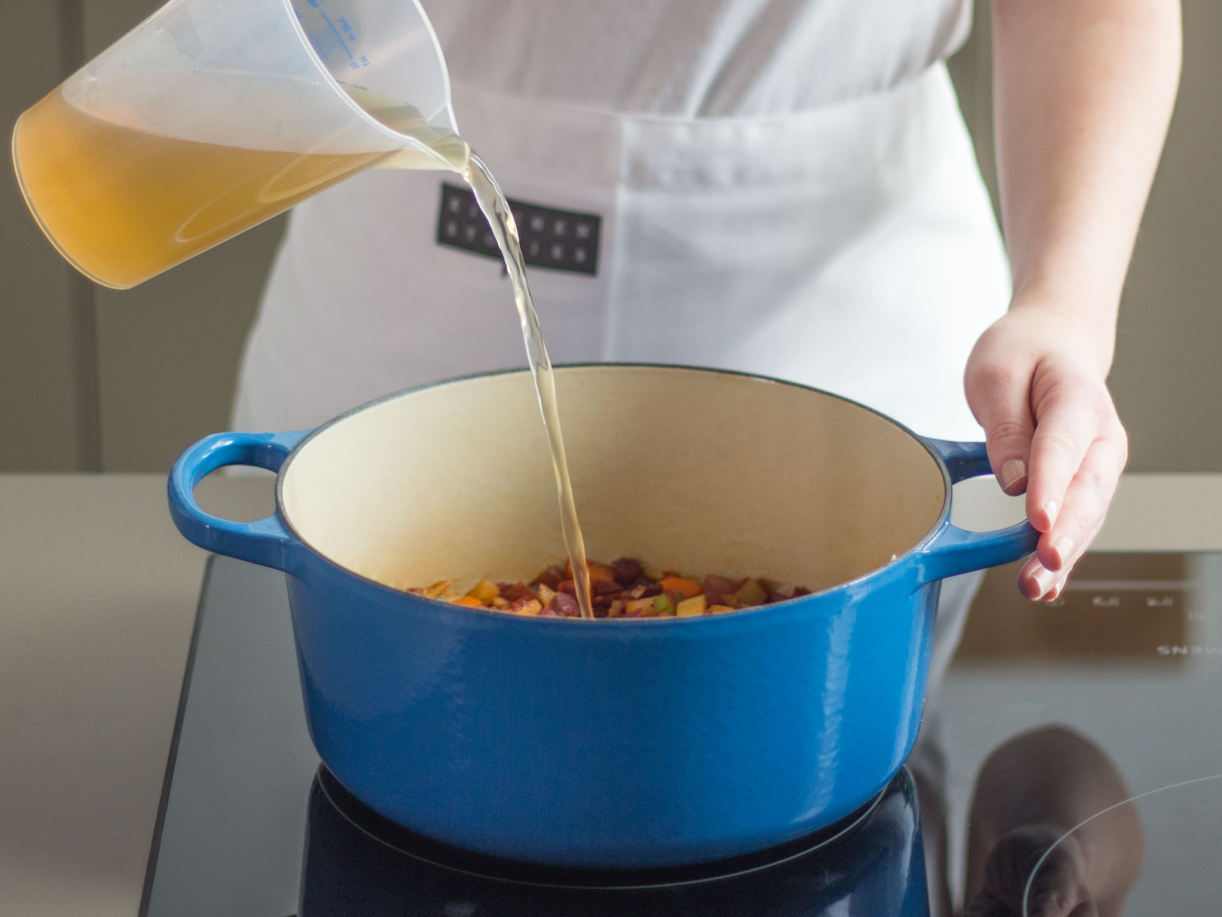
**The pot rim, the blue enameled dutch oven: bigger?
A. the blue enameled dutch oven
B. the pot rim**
A

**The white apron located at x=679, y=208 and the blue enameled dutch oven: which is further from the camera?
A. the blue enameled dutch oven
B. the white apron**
B

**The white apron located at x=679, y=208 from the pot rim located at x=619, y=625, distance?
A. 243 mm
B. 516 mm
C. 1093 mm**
B

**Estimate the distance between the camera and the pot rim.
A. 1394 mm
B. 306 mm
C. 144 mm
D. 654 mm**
D

